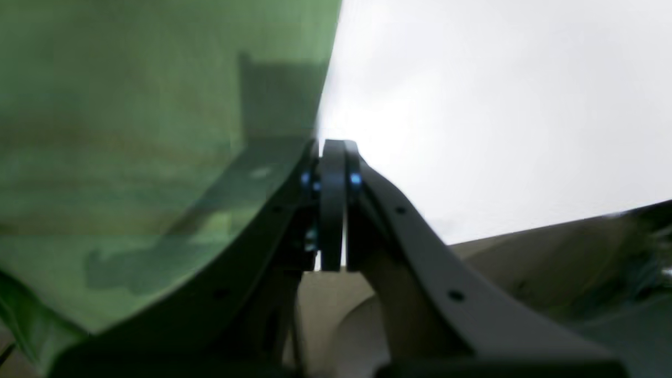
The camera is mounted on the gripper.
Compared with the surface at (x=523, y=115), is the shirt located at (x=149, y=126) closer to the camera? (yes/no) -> yes
